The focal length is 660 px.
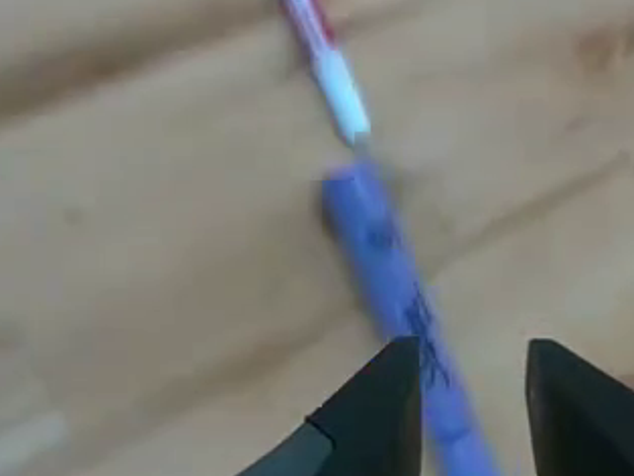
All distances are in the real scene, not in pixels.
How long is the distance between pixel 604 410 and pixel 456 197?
0.500 ft

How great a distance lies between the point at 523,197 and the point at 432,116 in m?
0.04

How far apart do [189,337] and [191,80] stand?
0.260 feet

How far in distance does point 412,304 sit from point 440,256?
0.03 m

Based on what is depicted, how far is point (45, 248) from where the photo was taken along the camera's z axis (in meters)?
0.21

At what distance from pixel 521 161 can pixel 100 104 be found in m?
0.14

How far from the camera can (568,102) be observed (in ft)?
0.74

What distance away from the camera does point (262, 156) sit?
214 mm

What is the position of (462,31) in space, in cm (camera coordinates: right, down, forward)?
(5.0, -7.1, 22.2)

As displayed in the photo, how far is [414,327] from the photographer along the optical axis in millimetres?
205

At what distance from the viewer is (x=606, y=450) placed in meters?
0.07

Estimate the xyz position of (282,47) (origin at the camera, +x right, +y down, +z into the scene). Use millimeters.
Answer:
(-10, -60, 214)

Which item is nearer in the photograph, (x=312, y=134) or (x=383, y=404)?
(x=383, y=404)

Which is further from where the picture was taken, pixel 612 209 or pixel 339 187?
pixel 612 209

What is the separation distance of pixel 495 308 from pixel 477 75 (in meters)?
0.08

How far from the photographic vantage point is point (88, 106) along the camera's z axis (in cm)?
20.8

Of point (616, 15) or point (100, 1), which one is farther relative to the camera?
point (616, 15)

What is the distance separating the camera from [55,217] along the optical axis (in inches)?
8.14

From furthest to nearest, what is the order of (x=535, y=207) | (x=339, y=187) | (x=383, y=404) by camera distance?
1. (x=535, y=207)
2. (x=339, y=187)
3. (x=383, y=404)

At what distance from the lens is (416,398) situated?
83 millimetres

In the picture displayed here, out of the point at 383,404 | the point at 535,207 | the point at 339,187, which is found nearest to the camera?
the point at 383,404

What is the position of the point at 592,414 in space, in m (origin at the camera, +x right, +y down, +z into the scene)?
(0.032, 0.021, 0.073)

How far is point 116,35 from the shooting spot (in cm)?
20.9
